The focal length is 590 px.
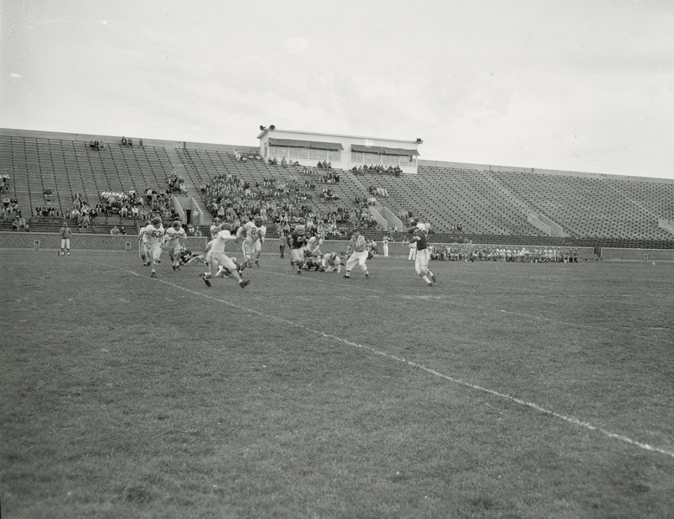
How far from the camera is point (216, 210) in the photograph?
39.0 m

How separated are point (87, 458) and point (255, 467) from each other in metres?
1.22

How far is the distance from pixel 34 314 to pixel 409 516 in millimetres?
8339

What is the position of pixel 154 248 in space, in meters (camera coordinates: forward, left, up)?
(17.69, 5.51, 0.33)

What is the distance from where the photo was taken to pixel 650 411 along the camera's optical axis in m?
5.60

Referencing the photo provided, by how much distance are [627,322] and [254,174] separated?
40.3 meters

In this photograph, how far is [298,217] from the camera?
41.6m

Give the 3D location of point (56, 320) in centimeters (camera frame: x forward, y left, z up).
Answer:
(931, 446, -98)

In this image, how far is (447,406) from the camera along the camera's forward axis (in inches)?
219

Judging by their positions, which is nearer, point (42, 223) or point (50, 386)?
point (50, 386)

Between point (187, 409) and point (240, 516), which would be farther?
point (187, 409)

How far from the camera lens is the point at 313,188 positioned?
159 ft

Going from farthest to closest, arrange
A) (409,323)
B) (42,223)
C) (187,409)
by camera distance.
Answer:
(42,223), (409,323), (187,409)

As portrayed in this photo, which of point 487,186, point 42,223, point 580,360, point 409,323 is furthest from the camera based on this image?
point 487,186

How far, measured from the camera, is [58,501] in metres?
3.60

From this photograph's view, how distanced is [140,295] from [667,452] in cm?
1073

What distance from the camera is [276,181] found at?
158ft

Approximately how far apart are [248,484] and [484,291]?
43.6 feet

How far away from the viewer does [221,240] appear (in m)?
14.4

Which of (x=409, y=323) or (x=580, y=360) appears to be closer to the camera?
(x=580, y=360)

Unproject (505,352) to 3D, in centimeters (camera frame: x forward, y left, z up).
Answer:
(807, -233, -128)

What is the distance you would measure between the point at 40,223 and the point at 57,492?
34.1 meters

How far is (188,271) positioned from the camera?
19.7m
